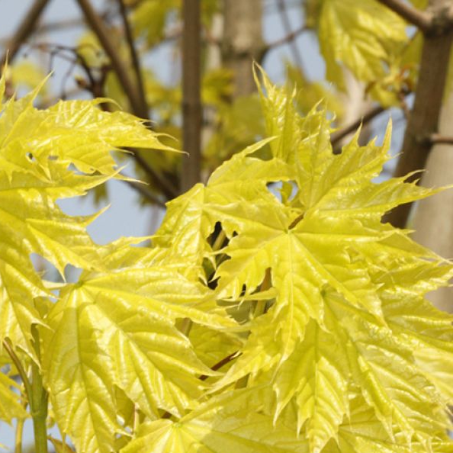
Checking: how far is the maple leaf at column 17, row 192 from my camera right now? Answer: 0.444 metres
